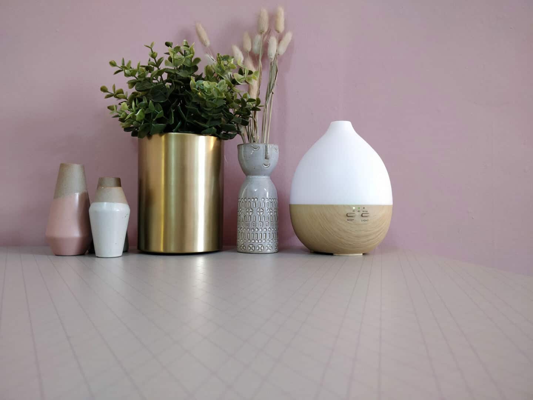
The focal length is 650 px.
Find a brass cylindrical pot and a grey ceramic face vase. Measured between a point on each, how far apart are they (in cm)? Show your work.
Brass cylindrical pot: at (180, 193), depth ≈ 89.3 cm
Grey ceramic face vase: at (258, 200), depth ≈ 91.6 cm
Difference across the image ≈ 10.8 cm
Depth difference = 91.6 − 89.3 = 2.3 cm
Total distance = √(difference across the image² + depth difference²) = √(10.8² + 2.3²) = 11.0 cm
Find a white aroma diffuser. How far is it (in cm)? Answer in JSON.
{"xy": [340, 195], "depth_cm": 87.3}
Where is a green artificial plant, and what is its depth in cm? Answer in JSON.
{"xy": [183, 95], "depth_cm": 89.6}
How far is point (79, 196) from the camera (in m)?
0.879
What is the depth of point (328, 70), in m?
1.034
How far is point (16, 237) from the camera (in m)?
1.012
